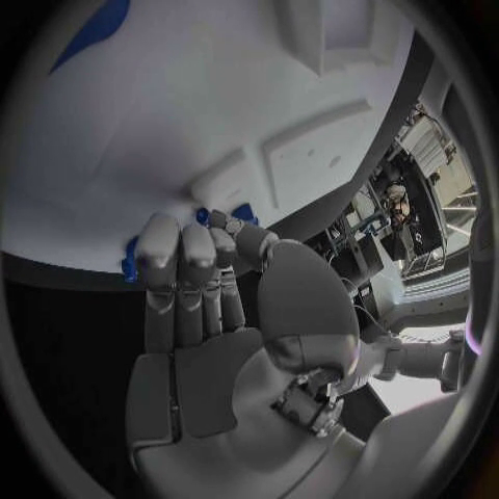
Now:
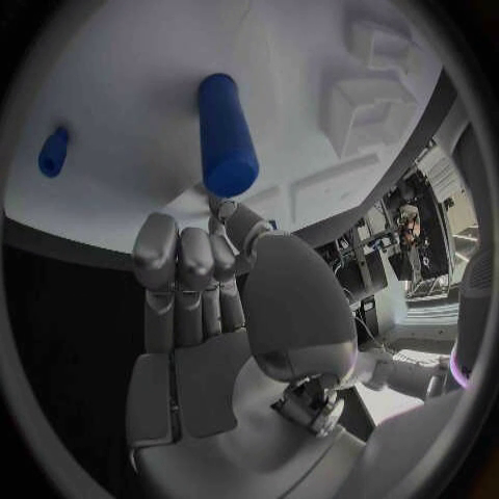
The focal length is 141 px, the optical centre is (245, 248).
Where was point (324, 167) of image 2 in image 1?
[303, 116]
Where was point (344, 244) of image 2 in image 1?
[335, 234]
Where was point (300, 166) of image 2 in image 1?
[269, 113]
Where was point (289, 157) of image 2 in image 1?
[249, 97]
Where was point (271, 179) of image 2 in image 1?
[231, 136]
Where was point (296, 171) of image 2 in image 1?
[264, 120]
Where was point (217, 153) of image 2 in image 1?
moved
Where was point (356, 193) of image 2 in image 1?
[346, 160]
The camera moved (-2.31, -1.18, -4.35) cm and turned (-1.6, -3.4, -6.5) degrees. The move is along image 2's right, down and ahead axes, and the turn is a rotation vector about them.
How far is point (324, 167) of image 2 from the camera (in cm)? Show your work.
In image 1: (303, 116)
Lens distortion: too large to triangulate
Depth by eye ≈ 12.4 cm
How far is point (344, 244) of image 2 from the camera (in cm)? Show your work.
In image 1: (335, 234)
Lens distortion: too large to triangulate
Depth by eye ≈ 141.1 cm
